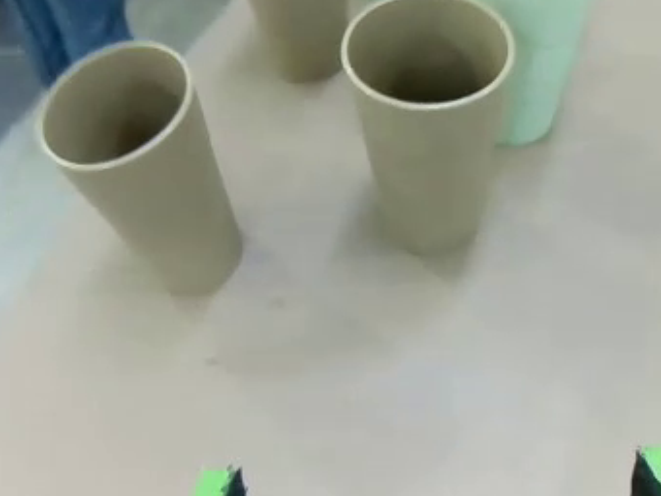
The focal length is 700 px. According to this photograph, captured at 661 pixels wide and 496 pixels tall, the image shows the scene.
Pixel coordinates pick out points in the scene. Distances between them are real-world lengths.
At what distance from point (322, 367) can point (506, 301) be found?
12.6 centimetres

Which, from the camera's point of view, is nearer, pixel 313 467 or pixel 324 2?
pixel 313 467

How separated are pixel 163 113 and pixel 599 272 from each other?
0.30 meters

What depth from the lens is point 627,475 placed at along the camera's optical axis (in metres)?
0.38

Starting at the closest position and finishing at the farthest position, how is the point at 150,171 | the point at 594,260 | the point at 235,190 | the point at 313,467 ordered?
the point at 150,171 → the point at 313,467 → the point at 594,260 → the point at 235,190

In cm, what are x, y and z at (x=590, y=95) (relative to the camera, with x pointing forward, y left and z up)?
(52.2, -20.5, 12.2)

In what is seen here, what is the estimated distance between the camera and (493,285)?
17.76 inches

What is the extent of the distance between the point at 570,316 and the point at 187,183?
25.3cm

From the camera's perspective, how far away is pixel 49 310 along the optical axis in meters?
0.48

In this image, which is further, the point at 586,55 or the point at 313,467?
the point at 586,55

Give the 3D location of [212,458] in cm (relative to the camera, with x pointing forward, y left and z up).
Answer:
(41.6, 7.4, -12.9)

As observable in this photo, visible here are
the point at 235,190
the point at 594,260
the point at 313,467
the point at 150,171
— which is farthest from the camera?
the point at 235,190

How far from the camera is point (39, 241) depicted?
169.0cm

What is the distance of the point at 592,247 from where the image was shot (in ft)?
1.50

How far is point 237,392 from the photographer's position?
436mm

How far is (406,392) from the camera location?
423 mm

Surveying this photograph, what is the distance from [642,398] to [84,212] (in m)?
0.42

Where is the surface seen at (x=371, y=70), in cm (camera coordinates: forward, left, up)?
(38.6, -2.2, 10.0)

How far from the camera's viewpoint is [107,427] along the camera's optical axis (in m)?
0.43

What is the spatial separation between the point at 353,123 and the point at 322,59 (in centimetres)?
5.8

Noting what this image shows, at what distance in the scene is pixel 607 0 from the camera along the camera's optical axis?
0.57 m

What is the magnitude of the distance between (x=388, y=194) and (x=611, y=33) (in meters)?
0.29
